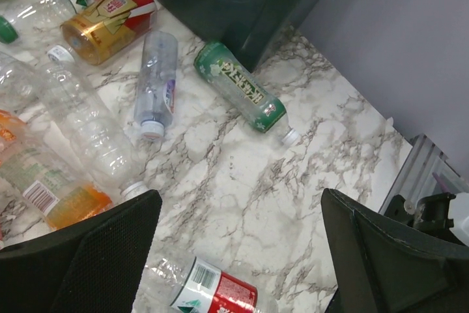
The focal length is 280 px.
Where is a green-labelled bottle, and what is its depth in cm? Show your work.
Location: (242, 88)
Edge pixels: (201, 49), (294, 142)
Size in the image = sqrt((294 - 201)^2 + (142 - 49)^2) = 132 px
Actual size ≈ 21.6 cm
Depth = focal length * actual size / size in the image = 280 * 21.6 / 132 = 45.8 cm
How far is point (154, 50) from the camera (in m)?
0.451
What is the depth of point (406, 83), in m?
0.647
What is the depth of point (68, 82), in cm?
37.0
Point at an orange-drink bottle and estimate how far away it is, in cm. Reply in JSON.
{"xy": [40, 178], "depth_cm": 30.4}
